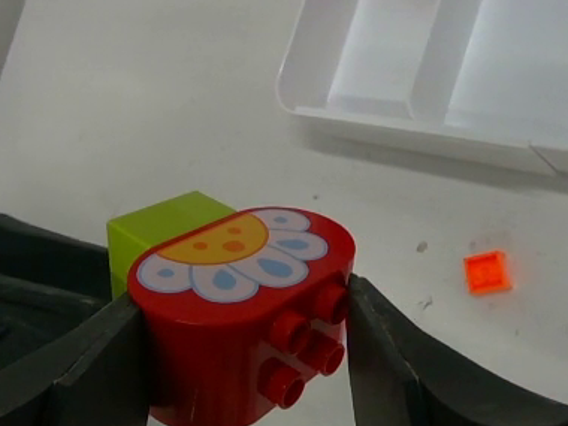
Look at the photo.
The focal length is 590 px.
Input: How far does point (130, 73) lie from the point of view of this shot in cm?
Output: 46.9 centimetres
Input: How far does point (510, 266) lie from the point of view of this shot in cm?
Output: 25.5 centimetres
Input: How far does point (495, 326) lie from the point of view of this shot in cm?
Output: 25.3 centimetres
